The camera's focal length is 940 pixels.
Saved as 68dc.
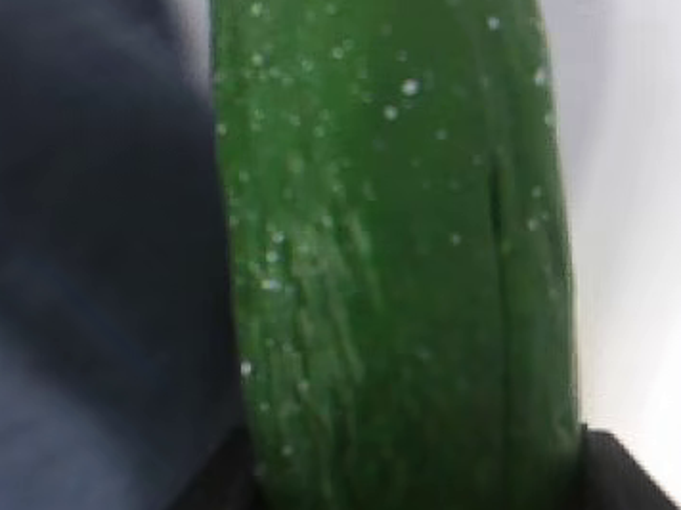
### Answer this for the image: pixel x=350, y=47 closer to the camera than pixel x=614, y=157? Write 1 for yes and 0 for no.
1

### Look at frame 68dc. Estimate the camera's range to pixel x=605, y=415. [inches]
9.1

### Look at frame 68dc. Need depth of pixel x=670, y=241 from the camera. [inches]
8.7

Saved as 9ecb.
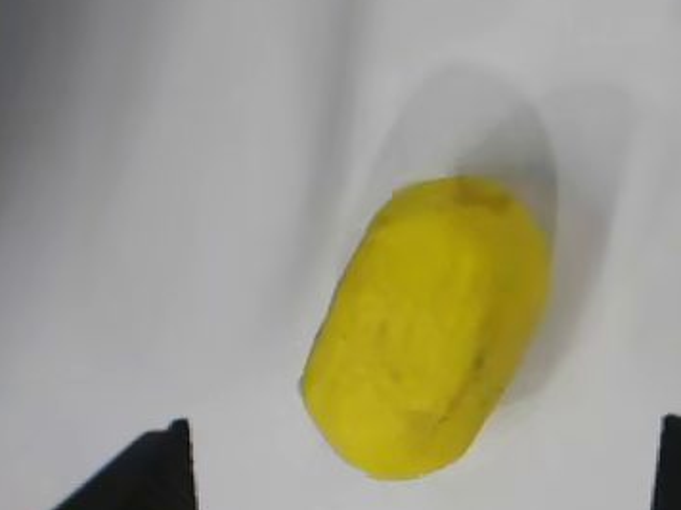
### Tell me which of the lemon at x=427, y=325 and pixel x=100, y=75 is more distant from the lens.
pixel x=100, y=75

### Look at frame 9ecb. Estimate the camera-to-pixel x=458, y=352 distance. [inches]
7.9

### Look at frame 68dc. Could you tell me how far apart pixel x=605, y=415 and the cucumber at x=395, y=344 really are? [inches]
6.2

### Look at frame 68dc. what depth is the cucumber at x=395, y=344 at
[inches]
3.6

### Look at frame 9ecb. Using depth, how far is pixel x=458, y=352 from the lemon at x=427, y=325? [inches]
0.3

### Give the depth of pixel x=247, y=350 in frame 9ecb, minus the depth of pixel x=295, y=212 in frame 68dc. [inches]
6.8

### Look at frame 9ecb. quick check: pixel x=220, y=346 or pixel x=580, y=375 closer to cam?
pixel x=580, y=375

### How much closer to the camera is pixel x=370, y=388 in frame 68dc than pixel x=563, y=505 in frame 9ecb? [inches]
5.6

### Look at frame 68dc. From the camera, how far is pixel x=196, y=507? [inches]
3.8

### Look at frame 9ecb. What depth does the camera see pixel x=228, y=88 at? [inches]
10.3

